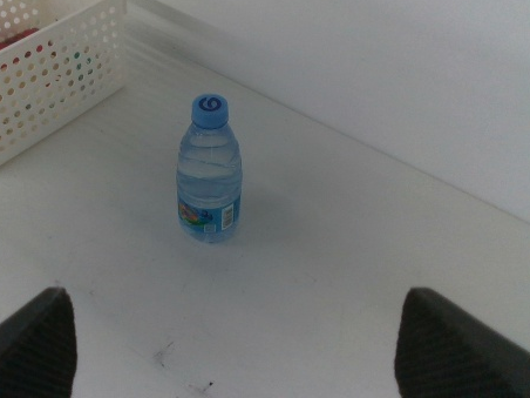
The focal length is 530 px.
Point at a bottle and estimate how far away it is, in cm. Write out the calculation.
Position in the image: (210, 163)
Opposite edges: (177, 165), (240, 170)
Apparent size = √((240 − 177)² + (170 − 165)²) = 63 px
True size ≈ 5.9 cm
Depth = focal length × true size ÷ apparent size = 530 × 5.9 ÷ 63 = 49.6 cm
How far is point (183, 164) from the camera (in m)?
0.489
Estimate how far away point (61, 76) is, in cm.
62.4
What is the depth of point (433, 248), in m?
0.578
